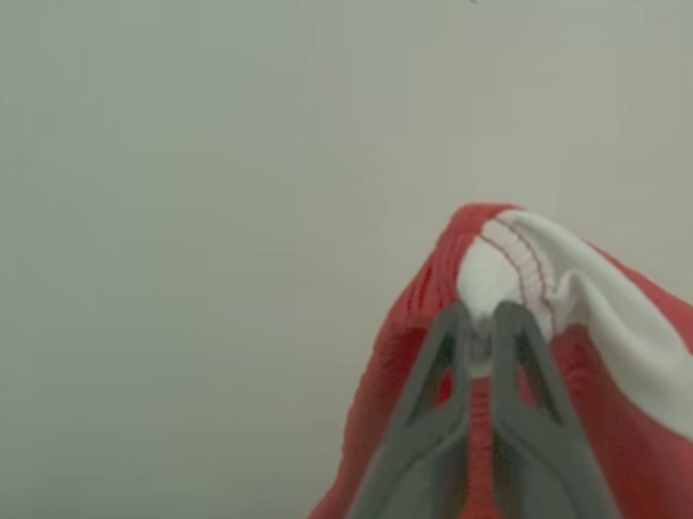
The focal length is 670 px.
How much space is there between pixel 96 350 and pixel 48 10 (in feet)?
0.491

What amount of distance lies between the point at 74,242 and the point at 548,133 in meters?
0.235

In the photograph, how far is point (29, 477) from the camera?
354 mm

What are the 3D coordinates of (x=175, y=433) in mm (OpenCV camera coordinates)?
(-88, 92, 366)

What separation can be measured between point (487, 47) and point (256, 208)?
0.444ft

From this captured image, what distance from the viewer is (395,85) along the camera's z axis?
320 mm

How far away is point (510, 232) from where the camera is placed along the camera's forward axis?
115mm

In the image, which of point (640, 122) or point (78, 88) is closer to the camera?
point (78, 88)

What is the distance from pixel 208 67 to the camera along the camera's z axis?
0.299 m

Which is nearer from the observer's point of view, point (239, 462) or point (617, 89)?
point (617, 89)

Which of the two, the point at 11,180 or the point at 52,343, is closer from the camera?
the point at 11,180

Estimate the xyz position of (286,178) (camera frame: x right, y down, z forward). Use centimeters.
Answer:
(-2.6, -3.8, 32.6)

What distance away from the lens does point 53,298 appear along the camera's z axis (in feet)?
1.056

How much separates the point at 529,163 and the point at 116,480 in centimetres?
27.7

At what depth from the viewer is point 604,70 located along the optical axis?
34.1cm

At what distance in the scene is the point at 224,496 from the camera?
0.391m

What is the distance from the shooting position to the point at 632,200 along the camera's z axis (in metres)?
0.380

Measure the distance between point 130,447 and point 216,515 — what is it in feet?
0.231

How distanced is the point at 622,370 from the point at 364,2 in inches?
9.15

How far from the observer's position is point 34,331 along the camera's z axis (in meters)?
0.326

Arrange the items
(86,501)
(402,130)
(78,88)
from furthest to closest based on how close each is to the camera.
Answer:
(86,501), (402,130), (78,88)

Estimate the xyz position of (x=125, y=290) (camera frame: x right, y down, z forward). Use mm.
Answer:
(-100, 15, 328)

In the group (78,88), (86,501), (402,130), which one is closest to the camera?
(78,88)
